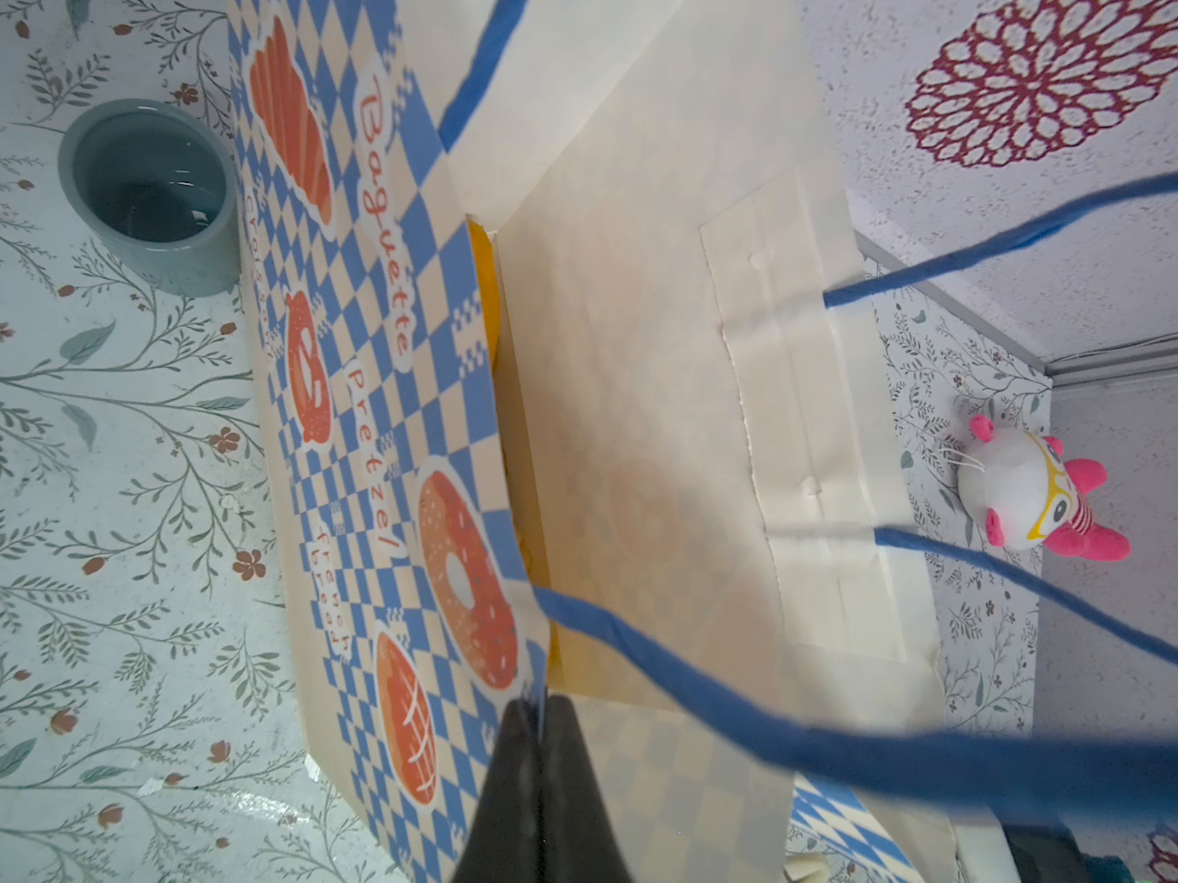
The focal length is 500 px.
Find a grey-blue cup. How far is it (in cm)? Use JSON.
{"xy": [146, 165], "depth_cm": 29.0}
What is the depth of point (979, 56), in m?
0.408
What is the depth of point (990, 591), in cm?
60.8
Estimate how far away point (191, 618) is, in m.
0.310
